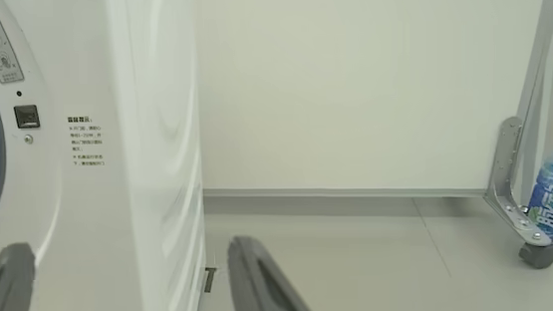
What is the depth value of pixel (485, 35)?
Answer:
41.4 in
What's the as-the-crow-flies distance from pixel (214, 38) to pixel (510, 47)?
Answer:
21.3 in
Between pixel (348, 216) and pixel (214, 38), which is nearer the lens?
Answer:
Pixel (214, 38)
